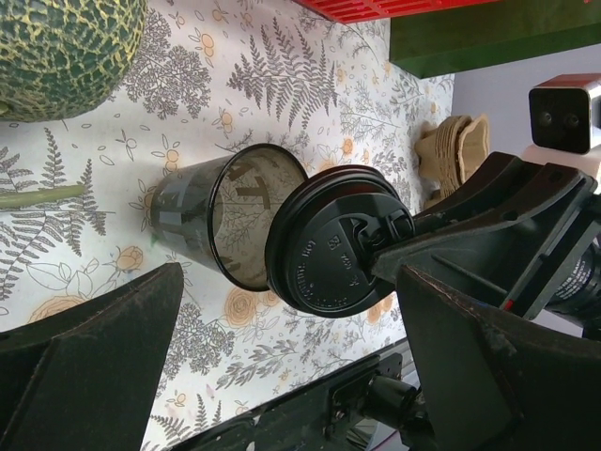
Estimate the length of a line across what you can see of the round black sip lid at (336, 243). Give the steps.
Real span ~ 8.3 cm
Edges: (313, 313), (363, 166)
Apparent span = sqrt((363 - 313)**2 + (313 - 166)**2) = 155 px
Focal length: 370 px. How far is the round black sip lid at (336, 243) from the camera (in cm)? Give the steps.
Depth = focal length * real span / apparent span = 370 * 8.3 / 155 = 19.8 cm
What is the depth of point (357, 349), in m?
0.51
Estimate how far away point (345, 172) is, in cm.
18.7
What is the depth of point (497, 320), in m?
0.09
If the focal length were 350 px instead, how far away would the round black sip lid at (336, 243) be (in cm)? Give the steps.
Depth = focal length * real span / apparent span = 350 * 8.3 / 155 = 18.7 cm
